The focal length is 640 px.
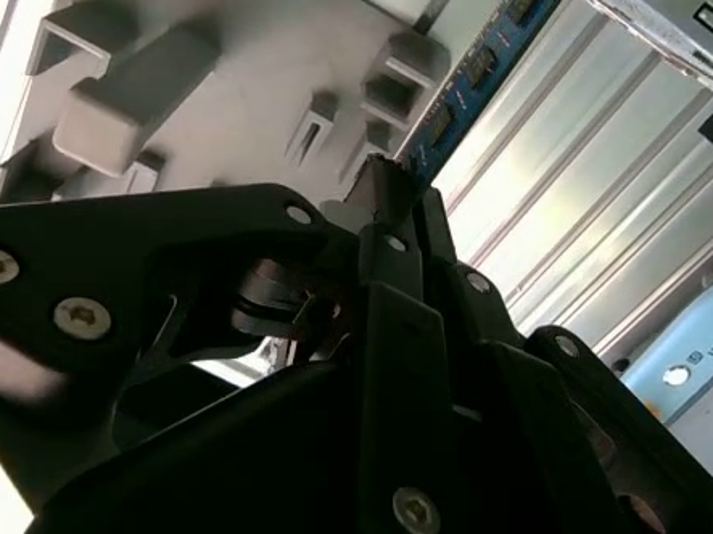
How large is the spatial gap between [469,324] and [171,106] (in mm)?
206

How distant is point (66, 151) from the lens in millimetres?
240

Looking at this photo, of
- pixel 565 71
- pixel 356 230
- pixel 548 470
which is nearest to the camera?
pixel 548 470

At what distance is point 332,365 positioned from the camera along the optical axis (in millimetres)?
91

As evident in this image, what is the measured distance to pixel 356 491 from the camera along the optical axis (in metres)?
0.068

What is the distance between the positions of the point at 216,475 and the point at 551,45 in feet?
1.120

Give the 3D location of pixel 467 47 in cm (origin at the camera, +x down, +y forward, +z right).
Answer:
(-12.3, 35.4, 6.2)

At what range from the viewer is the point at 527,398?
9.4 centimetres

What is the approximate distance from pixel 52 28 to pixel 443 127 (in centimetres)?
25.0

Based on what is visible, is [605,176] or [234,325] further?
[605,176]

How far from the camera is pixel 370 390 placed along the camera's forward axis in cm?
8.0

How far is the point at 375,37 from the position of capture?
0.348 m

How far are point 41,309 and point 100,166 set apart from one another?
185 millimetres

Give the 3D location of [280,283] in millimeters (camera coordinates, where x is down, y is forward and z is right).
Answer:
(3, 115, -14)

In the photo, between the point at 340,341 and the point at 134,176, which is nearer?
the point at 340,341

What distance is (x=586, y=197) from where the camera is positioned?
400mm

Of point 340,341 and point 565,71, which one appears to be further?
point 565,71

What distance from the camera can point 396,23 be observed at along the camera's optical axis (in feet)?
1.130

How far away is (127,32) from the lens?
1.129 ft

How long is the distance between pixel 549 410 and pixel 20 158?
14.65 inches

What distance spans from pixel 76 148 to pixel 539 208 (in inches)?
10.96

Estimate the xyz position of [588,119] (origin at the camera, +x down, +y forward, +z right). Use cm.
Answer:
(-8.7, 37.3, 13.6)

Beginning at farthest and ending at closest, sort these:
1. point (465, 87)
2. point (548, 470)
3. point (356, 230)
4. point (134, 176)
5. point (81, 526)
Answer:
1. point (134, 176)
2. point (465, 87)
3. point (356, 230)
4. point (548, 470)
5. point (81, 526)
